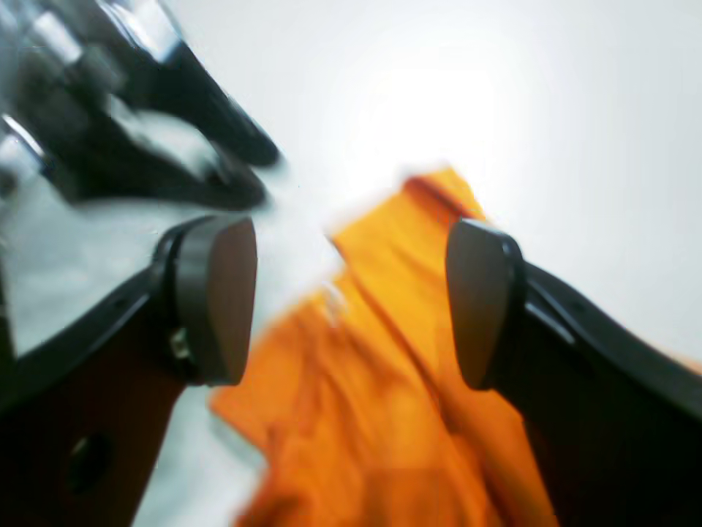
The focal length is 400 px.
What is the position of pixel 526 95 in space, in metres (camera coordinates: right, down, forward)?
(0.137, -0.132, 0.316)

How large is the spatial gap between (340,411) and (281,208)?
0.151 metres

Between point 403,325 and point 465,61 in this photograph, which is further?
point 465,61

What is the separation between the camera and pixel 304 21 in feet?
1.293

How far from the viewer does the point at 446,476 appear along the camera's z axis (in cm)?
20.1

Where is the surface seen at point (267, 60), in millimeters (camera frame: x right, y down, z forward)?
(-79, -191, 375)

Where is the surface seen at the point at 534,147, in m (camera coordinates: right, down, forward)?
(0.133, -0.084, 0.292)

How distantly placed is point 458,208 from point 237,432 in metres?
0.195

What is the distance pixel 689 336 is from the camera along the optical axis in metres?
0.222

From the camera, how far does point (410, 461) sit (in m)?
0.205

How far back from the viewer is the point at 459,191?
27.8cm

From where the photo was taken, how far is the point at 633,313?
0.231 metres

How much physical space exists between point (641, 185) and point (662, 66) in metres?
0.119

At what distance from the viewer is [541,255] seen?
25.4cm

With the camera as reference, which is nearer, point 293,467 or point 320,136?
point 293,467

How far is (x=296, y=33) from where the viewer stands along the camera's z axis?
38.8 cm

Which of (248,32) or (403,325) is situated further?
(248,32)

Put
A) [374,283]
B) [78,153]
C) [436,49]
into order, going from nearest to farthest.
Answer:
[78,153], [374,283], [436,49]

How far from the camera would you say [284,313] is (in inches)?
10.16

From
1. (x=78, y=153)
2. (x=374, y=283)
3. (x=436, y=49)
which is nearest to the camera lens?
(x=78, y=153)

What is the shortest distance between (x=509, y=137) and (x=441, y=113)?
5.6 centimetres

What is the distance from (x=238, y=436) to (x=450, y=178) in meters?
0.217

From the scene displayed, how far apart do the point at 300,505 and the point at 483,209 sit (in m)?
0.209
